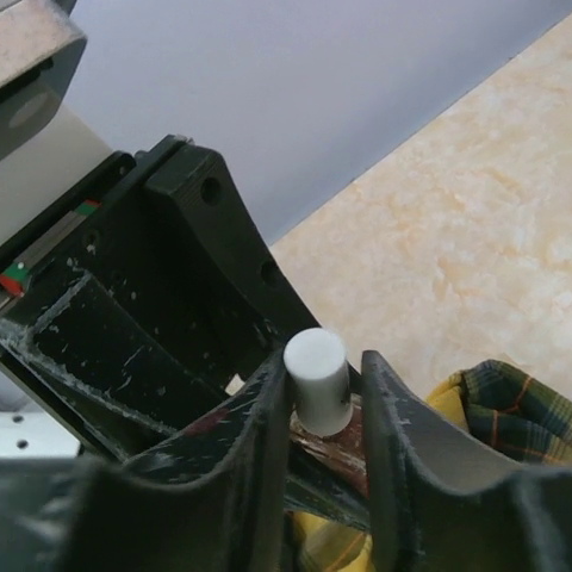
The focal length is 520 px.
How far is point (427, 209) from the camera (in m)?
0.559
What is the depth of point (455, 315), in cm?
47.2
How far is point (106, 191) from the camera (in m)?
0.142
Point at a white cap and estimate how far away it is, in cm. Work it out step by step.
Pixel: (314, 350)
Edges: (295, 388), (347, 375)
Size in the image = √((347 − 295)² + (388 − 375)²) = 54 px
Physical size ≈ 1.3 cm
Depth = focal length × physical size ÷ size in the image = 520 × 1.3 ÷ 54 = 12.5 cm
